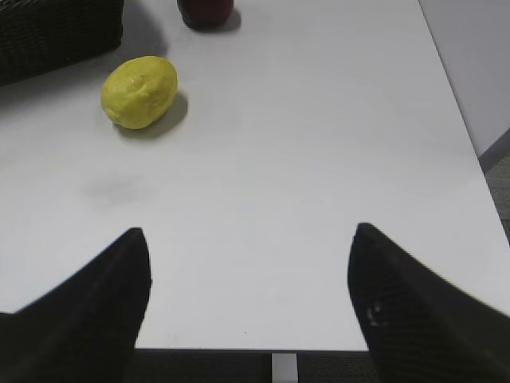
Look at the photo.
Query: Looking at the picture, what's the actual width of the lemon, in centimeters? Number only.
Result: 9.1
Query: The lemon — depth, in centimeters? Number only.
Result: 40.3
